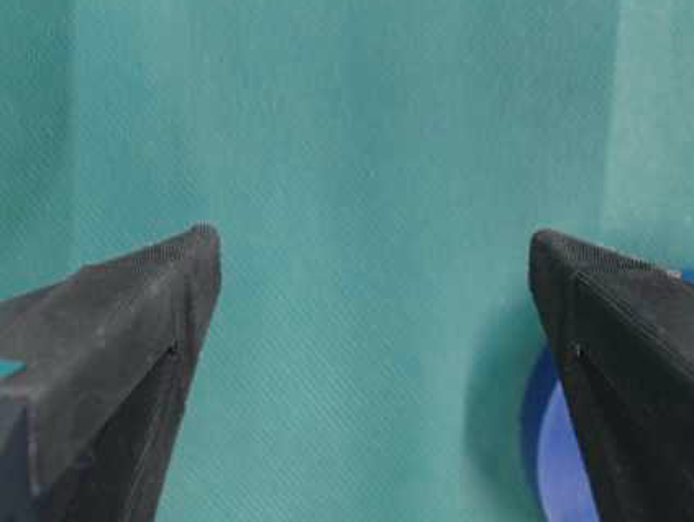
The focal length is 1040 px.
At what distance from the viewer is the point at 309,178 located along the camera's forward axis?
0.739 feet

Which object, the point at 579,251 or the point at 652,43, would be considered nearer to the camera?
the point at 579,251

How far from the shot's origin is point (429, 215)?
22.8 cm

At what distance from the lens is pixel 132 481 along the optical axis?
13.5 centimetres

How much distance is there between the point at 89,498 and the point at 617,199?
5.65 inches

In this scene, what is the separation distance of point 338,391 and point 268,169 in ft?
0.168

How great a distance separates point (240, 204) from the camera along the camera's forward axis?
0.738 feet

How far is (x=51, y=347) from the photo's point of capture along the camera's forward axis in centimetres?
11.5

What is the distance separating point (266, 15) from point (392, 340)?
0.248 feet

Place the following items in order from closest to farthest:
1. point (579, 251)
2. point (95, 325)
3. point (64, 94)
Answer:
point (95, 325) → point (579, 251) → point (64, 94)

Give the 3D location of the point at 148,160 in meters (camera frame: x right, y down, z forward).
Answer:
(-0.042, -0.022, 0.222)

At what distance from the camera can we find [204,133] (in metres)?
0.222

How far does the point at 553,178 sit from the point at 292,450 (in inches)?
3.28

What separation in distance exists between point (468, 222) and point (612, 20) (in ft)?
0.177

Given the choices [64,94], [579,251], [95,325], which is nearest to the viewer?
[95,325]

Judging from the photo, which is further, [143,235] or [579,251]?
[143,235]

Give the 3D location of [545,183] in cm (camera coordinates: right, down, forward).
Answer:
(4.4, -1.7, 22.9)

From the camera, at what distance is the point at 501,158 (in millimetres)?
228

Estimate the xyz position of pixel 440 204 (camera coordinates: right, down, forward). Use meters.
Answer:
(0.020, -0.012, 0.228)

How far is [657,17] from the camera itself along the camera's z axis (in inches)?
8.89

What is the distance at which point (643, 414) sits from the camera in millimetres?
118

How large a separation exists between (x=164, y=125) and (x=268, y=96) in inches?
0.90
